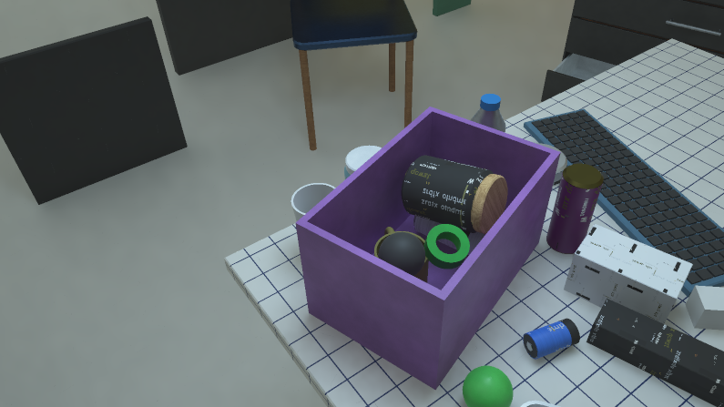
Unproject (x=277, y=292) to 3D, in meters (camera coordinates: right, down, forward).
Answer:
(-0.120, 0.126, 0.824)

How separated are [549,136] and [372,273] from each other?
560 millimetres

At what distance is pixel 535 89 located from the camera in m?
2.599

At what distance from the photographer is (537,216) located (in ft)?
2.631

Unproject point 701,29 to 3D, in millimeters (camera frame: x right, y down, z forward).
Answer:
(1094, -560, 1882)

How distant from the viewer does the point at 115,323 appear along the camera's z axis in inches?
67.39

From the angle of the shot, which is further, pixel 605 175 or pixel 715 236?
pixel 605 175

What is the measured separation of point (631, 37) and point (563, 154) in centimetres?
134.4

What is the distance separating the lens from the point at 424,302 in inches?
24.19

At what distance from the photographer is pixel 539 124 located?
108.2cm

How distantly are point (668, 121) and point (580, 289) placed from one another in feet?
1.649

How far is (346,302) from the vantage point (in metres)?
0.716

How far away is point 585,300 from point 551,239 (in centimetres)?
10.3

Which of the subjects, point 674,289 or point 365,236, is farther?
point 365,236

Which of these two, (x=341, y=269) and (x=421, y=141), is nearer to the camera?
(x=341, y=269)

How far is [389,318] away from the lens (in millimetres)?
676

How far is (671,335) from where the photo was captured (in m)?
0.704

